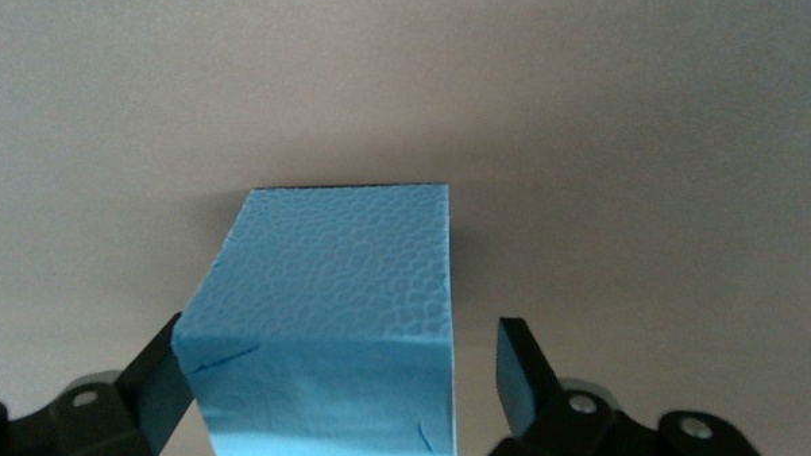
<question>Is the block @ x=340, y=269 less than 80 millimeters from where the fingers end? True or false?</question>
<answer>True.</answer>
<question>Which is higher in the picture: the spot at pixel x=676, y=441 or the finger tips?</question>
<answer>The finger tips.</answer>
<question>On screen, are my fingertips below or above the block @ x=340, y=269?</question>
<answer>Below.</answer>
